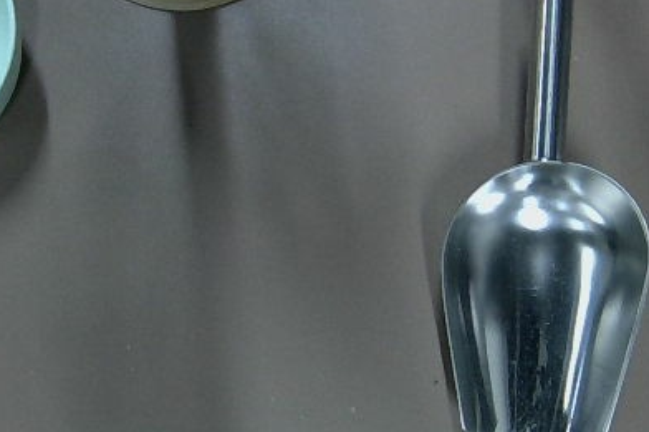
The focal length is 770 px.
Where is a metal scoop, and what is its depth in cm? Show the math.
Location: (547, 254)
Opposite edges: (471, 196), (648, 231)
Apparent span = sqrt((648 - 471)**2 + (231 - 196)**2) = 180 px
Real span ~ 8.2 cm
Depth = focal length * real span / apparent span = 770 * 8.2 / 180 = 35.1 cm
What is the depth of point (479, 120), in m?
0.413
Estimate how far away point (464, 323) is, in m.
0.376
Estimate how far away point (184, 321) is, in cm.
41.6
